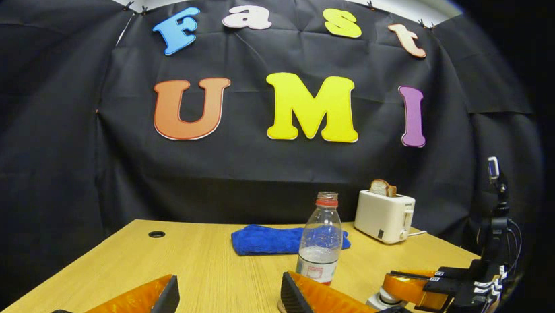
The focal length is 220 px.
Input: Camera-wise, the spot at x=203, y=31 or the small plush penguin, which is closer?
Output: I can't find the small plush penguin in this picture.
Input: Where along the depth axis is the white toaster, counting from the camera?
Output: Depth: 60.6 cm.
